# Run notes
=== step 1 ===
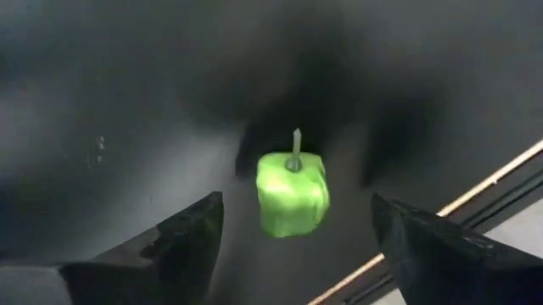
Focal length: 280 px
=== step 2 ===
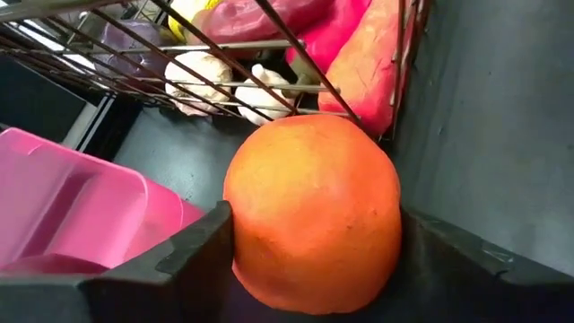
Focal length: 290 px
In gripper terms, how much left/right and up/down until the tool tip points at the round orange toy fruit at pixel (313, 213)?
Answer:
left 0.3 cm, up 1.2 cm
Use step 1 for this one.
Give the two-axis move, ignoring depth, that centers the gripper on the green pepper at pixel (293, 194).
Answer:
left 0.3 cm, up 0.9 cm
